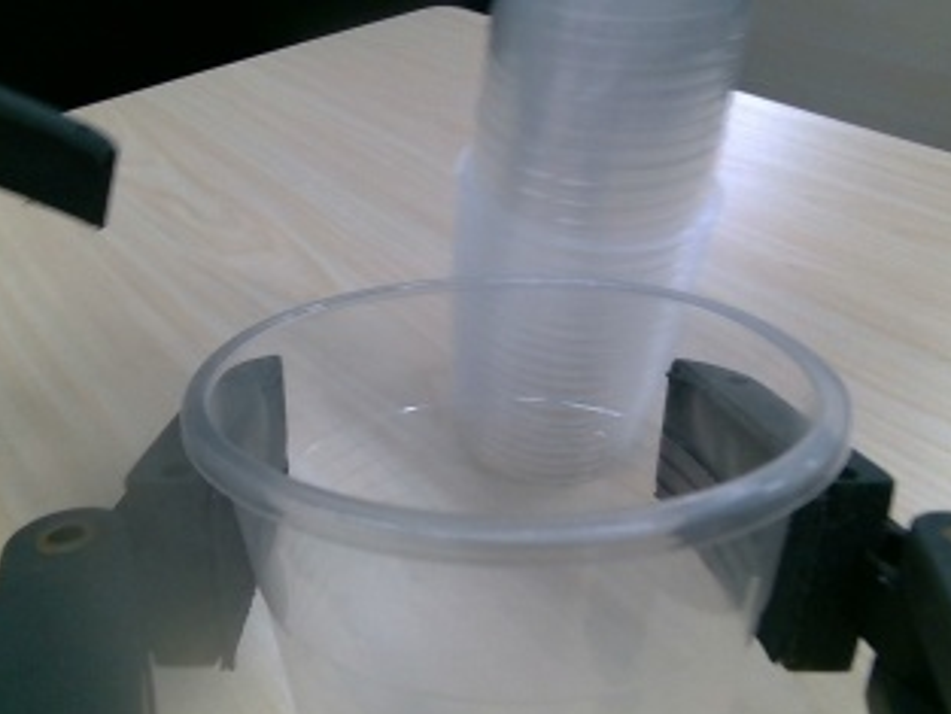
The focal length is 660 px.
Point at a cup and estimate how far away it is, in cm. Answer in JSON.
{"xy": [490, 600], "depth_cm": 6.5}
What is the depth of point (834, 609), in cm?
7.9
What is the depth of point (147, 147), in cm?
40.2
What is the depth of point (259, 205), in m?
0.348
